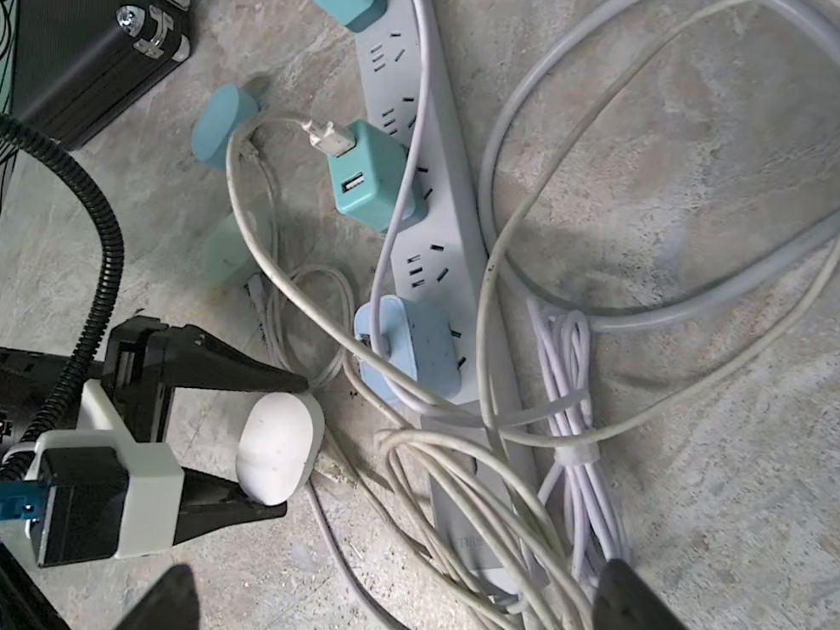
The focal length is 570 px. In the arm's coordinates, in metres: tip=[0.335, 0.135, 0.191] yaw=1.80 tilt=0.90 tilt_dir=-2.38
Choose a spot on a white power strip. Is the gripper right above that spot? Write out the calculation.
White power strip: at (438, 260)
Going straight down, the gripper lands at: (607, 509)
Gap right in the image ≈ -0.071 m
Gap up in the image ≈ 0.105 m
Image right, in the arm's axes = (cos(yaw), sin(yaw)) = (cos(1.80), sin(1.80)) = (-0.227, 0.974)
Image up, in the arm's axes = (-sin(yaw), cos(yaw)) = (-0.974, -0.227)
Move = gap right × image right + gap up × image up = -0.071 × (-0.227, 0.974) + 0.105 × (-0.974, -0.227) = (-0.086, -0.093) m
Target = tip + move = (0.335, 0.135) + (-0.086, -0.093) = (0.249, 0.042) m
Distance to move = √((-0.086)² + (-0.093)²) = 0.127 m
Lined up (within 0.02 m)? 0.127 ≥ 0.02, so no
